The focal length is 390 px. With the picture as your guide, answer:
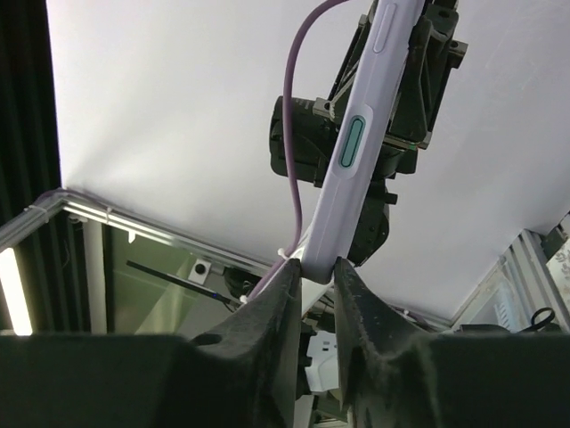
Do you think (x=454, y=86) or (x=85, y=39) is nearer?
(x=454, y=86)

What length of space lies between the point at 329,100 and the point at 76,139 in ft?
2.367

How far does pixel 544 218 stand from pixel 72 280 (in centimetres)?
354.0

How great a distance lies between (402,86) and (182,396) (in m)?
0.197

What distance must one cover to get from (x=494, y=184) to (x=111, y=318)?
4.112 meters

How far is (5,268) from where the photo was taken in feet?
8.306

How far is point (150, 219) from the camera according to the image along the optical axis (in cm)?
89.1

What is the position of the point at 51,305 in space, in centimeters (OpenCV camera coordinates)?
(-184.5, 72.5, 319.8)

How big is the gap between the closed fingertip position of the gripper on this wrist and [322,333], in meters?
0.390

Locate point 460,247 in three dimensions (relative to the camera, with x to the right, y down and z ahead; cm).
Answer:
(34.7, 6.6, 73.0)

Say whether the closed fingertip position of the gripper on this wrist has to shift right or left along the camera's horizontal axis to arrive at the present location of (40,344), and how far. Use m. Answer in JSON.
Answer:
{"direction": "left", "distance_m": 0.034}

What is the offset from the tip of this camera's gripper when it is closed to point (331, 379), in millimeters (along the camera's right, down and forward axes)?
(46, 188, 330)

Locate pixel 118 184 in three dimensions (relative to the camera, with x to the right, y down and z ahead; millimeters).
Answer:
(-352, -64, 853)

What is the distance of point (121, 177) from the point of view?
84.3cm

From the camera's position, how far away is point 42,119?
235.5 centimetres

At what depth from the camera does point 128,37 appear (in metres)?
0.662

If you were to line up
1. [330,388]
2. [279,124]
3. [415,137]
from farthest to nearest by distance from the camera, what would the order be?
[330,388]
[279,124]
[415,137]

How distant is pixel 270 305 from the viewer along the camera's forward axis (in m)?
0.095

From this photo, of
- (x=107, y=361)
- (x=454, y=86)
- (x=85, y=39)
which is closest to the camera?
(x=107, y=361)

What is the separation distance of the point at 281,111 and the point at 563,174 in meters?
0.532

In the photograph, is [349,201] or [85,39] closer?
[349,201]

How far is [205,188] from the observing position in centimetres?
80.3

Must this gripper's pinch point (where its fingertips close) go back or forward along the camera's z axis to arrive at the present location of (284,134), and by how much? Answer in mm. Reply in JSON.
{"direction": "forward", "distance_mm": 169}

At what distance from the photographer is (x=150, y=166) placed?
80.5 cm

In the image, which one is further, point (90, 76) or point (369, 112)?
point (90, 76)

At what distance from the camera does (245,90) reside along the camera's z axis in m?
0.662

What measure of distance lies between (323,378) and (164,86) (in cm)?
54.9
